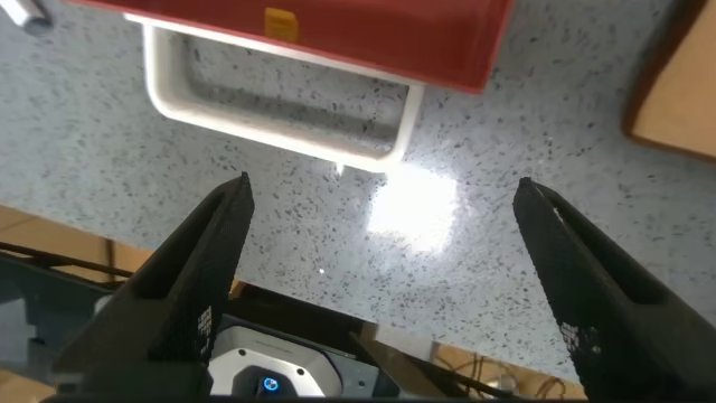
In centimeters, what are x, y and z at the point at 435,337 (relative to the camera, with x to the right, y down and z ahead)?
(5.9, 9.6, 26.6)

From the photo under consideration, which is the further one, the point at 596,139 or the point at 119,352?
the point at 596,139

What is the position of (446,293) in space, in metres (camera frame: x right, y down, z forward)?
(0.063, 0.061, 0.250)

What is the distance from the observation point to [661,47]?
0.567ft

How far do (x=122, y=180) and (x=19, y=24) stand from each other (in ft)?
0.360

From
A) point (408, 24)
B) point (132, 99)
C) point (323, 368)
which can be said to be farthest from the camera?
point (323, 368)

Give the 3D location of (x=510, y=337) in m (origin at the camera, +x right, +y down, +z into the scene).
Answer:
(0.109, 0.092, 0.253)

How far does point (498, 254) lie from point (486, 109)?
0.303 feet

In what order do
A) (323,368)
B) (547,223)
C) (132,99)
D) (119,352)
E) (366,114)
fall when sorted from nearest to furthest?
(119,352)
(547,223)
(366,114)
(132,99)
(323,368)

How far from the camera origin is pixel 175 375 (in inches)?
2.39

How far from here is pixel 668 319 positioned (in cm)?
7.2

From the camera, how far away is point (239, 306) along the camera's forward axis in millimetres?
367

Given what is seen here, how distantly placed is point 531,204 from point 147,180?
0.257 metres

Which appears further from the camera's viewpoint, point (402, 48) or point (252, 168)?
point (252, 168)

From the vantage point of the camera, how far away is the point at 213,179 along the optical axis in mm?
253

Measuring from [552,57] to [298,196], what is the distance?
0.168 m

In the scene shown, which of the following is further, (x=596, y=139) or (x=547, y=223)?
(x=596, y=139)

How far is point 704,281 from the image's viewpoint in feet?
0.693

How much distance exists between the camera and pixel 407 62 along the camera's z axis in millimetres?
201

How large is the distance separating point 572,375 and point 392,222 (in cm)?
17.0

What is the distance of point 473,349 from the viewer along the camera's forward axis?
10.36 inches

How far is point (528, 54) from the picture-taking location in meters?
0.189

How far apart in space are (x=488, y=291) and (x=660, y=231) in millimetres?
103
